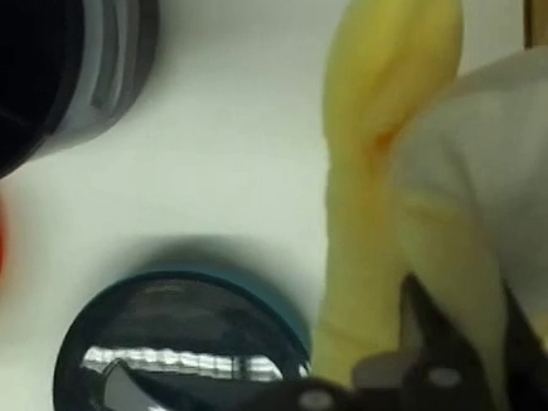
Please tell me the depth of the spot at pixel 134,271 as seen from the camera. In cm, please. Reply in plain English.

Depth: 40.4 cm.

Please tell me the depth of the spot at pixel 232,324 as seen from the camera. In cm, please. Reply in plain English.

Depth: 36.5 cm.

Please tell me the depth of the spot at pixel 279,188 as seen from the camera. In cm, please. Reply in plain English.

Depth: 38.7 cm.

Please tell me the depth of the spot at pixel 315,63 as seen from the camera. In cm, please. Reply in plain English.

Depth: 37.6 cm.

